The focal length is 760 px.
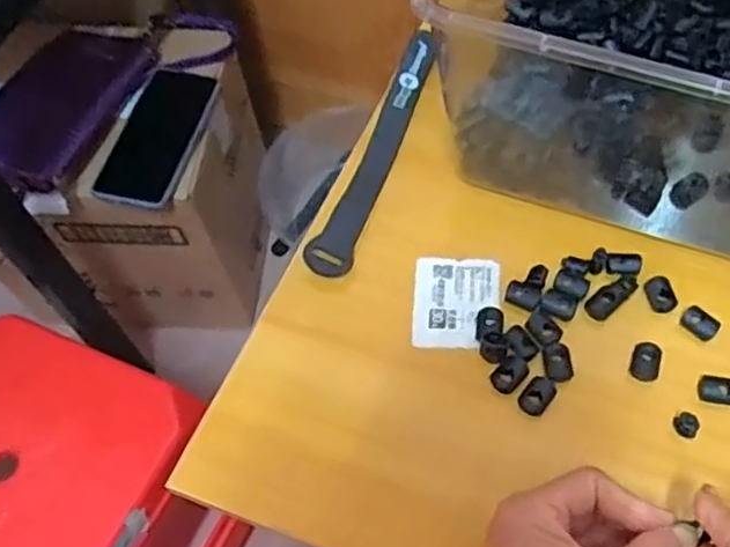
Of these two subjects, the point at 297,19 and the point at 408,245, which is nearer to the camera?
the point at 408,245

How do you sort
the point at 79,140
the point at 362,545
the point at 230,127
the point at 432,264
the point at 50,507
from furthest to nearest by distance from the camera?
the point at 230,127 → the point at 79,140 → the point at 50,507 → the point at 432,264 → the point at 362,545

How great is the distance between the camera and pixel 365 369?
16.09 inches

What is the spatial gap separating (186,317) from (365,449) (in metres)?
0.655

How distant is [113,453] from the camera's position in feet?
2.141

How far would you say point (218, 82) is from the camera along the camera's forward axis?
841 millimetres

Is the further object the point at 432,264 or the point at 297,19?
the point at 297,19

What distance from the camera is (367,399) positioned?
1.312ft

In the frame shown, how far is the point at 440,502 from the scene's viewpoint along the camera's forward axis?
38.4 centimetres

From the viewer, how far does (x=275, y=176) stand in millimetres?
1073

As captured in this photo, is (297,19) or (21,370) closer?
(21,370)

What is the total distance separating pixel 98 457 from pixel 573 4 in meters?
0.514

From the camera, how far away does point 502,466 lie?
1.269 ft

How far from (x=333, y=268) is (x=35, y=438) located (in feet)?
1.214

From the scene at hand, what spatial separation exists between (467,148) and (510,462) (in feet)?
0.598

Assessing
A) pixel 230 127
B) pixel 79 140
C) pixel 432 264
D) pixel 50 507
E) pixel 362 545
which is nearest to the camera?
pixel 362 545

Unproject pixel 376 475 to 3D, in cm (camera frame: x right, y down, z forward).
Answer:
(0.6, 10.4, 38.7)

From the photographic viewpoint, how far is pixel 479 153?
17.67 inches

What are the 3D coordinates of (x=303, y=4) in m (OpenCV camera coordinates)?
(-0.073, -0.330, 0.961)

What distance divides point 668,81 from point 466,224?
0.533ft

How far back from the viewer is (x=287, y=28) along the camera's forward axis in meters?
1.007

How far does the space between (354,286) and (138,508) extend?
0.328m

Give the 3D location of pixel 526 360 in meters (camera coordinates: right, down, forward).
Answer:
(0.089, 0.048, 0.408)
